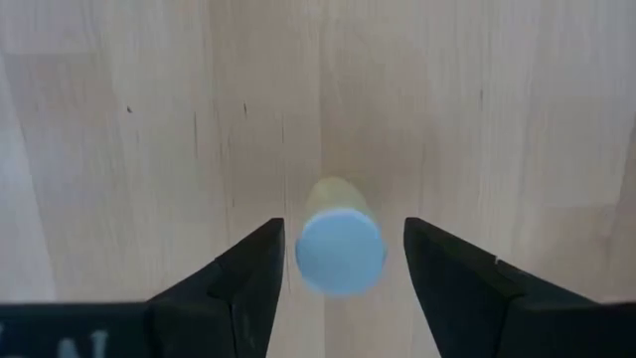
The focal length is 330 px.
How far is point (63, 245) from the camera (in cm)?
16.5
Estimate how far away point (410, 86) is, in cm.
14.2
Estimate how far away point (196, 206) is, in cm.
15.8
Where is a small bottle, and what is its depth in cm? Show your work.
Location: (339, 244)
Endpoints: (303, 227), (384, 249)
Apparent size = √((384 − 303)² + (249 − 227)²) = 84 px
True size ≈ 2.6 cm
Depth = focal length × true size / apparent size = 330 × 2.6 / 84 = 10.2 cm
